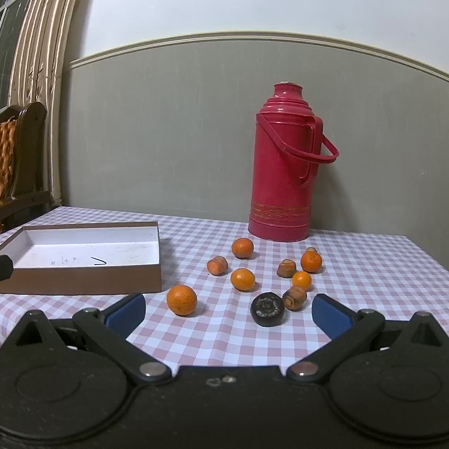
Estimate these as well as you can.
**Question:** If the photo is flipped horizontally, on which side of the brownish fruit at x=217, y=265 would the small tan fruit at x=294, y=298 appear: right or left?
**Answer:** Left

**Question:** If the box drawn around the small tan fruit at x=294, y=298 is expanded until it covers the brownish fruit at x=217, y=265 too, which vertical edge of the box stays where it was, the right or left one?
**Answer:** Right

